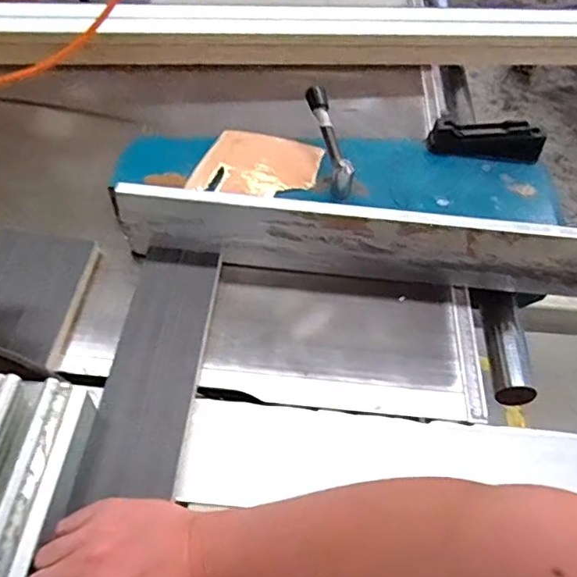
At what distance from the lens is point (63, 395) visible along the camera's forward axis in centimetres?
45.4

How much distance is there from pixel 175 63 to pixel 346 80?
0.274 m

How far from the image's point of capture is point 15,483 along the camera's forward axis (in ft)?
1.322

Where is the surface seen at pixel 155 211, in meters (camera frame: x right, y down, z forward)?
(-0.140, -0.081, 0.585)

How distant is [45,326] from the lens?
0.565 metres

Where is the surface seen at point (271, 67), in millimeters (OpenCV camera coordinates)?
(-28, -352, 896)

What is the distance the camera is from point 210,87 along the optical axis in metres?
0.902

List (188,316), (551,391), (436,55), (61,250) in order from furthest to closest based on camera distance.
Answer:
(551,391)
(436,55)
(61,250)
(188,316)

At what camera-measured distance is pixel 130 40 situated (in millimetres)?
858

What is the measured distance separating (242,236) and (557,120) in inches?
90.24

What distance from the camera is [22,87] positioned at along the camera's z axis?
83.7 centimetres

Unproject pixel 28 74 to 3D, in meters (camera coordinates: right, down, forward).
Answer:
(-0.391, -0.321, 0.841)

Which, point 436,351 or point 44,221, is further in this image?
point 44,221

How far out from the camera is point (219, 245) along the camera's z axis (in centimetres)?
61.9

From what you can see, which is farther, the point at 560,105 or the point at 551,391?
the point at 560,105

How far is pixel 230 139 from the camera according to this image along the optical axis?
2.274 ft

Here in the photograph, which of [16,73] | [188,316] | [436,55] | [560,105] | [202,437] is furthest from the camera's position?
[560,105]

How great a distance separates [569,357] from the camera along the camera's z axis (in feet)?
5.035

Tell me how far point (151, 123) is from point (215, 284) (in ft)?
1.103

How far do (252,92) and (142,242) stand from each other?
0.402m

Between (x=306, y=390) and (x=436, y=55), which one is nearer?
(x=306, y=390)

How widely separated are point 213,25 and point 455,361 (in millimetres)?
660

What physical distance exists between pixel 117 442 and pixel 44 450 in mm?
65
